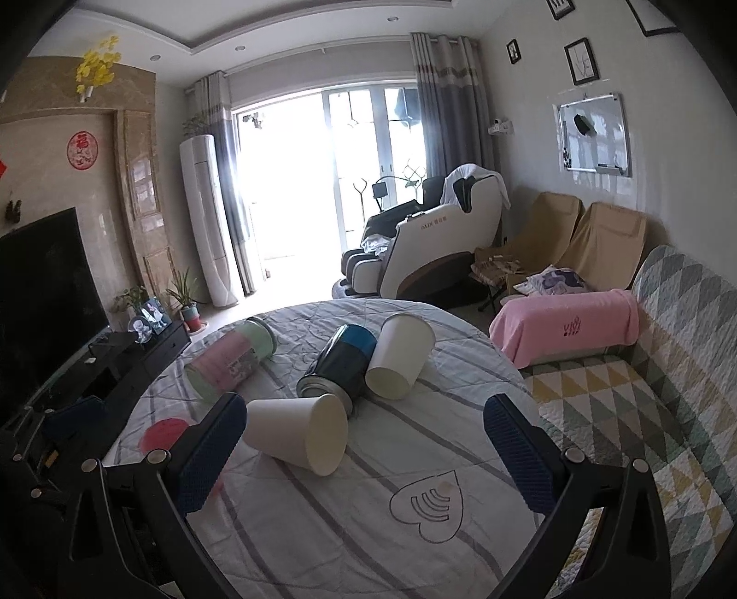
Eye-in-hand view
Does the camera see the point at 369,160 at a greater distance than the grey-striped quilted cloth at 322,543? Reply YES or NO.
YES
camera to the point at 391,220 distance pls
Answer in meters. Number only.
2.15
which of the point at 273,121 and the point at 241,470 does the camera see from farther away
point at 273,121
How far does the point at 529,184 lie from the point of view of this shot, in meters? Number only.
1.80
What's the camera depth reading for the point at 307,120, in meters? Number only.
2.50
Is the gap between the camera and the point at 576,401 smaller than 0.5 m? Reply YES or NO.
NO
Distance, the grey-striped quilted cloth at 322,543 to the point at 307,120, in meters? Number only.
3.32
